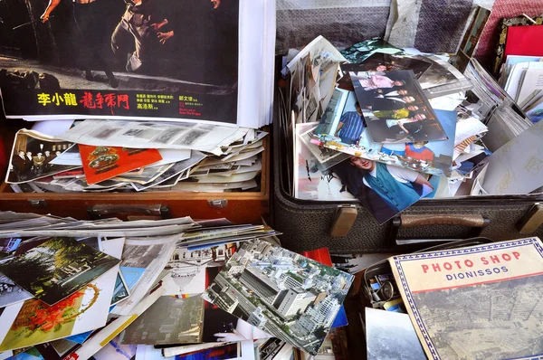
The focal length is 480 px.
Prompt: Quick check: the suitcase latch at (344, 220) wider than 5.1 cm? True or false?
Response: False

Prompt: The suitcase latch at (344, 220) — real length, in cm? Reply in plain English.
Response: That's around 4.9 cm.

